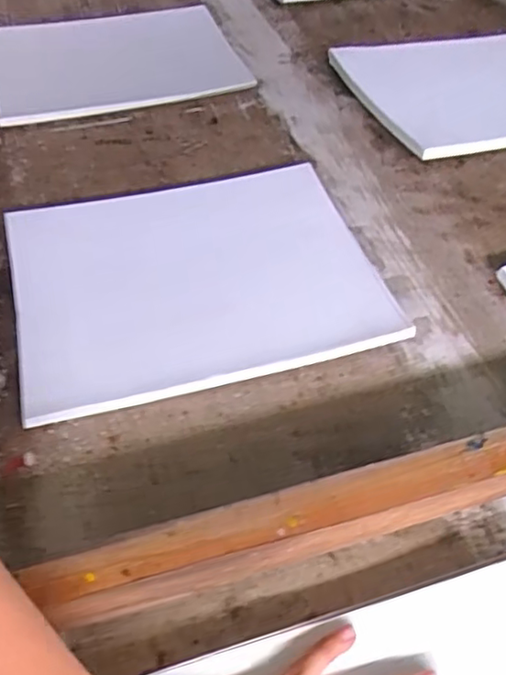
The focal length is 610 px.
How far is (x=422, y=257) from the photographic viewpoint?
520 millimetres

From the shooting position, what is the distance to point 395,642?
0.320m

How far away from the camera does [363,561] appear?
357 mm

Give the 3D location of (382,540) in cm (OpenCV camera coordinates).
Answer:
(7.6, 12.0, 36.5)

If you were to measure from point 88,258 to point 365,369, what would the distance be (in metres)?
0.241

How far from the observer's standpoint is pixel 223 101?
2.190 feet

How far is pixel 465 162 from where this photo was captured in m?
0.601

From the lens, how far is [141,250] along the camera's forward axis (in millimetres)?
508

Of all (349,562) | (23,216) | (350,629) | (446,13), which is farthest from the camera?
(446,13)

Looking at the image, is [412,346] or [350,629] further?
[412,346]

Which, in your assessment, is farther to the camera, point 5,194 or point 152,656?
point 5,194

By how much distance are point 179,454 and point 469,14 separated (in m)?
0.786

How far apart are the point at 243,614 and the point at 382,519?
0.092 m

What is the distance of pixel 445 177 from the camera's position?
0.589m

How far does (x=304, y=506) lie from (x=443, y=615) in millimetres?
93

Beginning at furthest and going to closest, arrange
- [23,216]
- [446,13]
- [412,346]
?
[446,13] > [23,216] > [412,346]

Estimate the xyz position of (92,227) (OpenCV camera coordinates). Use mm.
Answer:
(-138, -94, 521)

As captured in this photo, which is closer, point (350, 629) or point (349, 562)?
point (350, 629)

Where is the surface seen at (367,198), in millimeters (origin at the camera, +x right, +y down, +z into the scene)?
(107, -130, 571)

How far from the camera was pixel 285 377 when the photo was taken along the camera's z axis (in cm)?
43.7

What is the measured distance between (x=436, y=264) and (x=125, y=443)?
29.3 cm

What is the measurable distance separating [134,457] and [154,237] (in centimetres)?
20.2

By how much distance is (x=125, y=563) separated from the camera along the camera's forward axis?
304 millimetres
